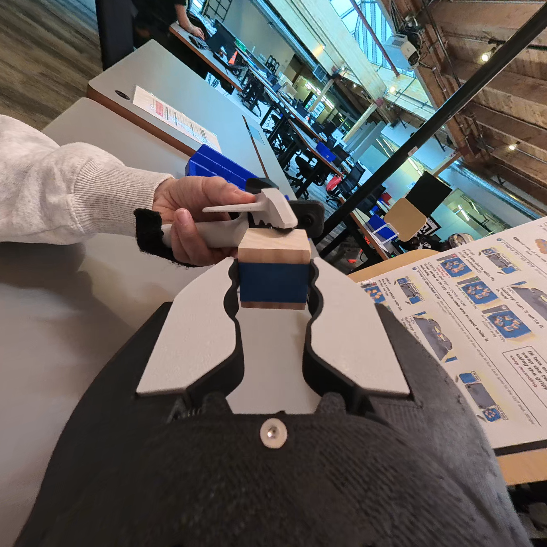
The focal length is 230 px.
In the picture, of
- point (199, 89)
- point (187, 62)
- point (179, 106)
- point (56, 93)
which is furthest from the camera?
point (187, 62)

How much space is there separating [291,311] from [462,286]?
0.318 metres

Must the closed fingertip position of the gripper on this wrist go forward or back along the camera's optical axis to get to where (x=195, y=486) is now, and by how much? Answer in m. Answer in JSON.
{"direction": "back", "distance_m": 0.102}

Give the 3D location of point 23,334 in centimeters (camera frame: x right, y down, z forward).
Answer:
(-24.5, 6.0, 22.5)

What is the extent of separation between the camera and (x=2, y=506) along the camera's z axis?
163 mm

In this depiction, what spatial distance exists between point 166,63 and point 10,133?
1307 millimetres

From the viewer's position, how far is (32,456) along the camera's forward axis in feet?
0.603

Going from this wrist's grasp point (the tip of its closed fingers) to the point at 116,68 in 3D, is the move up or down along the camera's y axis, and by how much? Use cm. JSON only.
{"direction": "up", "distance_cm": 63.9}

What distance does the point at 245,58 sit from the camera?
14.672 feet

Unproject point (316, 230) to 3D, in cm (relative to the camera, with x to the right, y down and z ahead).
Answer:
(5.3, -5.2, 27.9)

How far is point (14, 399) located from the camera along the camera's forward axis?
7.73 inches

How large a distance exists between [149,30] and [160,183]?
313.6 centimetres

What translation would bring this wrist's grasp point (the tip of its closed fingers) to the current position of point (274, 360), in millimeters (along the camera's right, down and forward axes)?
(2, 161, 262)

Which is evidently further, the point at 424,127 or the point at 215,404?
the point at 424,127

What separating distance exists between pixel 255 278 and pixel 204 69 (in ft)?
10.386

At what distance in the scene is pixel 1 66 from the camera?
1.510 meters

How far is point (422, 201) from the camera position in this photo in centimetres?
173.8

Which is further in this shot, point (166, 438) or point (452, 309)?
point (452, 309)

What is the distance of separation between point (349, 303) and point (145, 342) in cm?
7.5

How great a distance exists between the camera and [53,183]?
0.712 feet

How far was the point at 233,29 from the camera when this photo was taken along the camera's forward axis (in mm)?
4948

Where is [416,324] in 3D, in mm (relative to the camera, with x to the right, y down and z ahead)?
(238, 84, 381)

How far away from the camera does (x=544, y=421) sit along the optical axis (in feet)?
0.873

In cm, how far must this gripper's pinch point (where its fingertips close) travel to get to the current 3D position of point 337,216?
89.9

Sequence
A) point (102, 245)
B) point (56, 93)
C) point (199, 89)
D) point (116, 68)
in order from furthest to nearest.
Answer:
point (56, 93) > point (199, 89) > point (116, 68) > point (102, 245)

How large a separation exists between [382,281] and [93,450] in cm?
47.4

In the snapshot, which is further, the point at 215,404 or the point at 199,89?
the point at 199,89
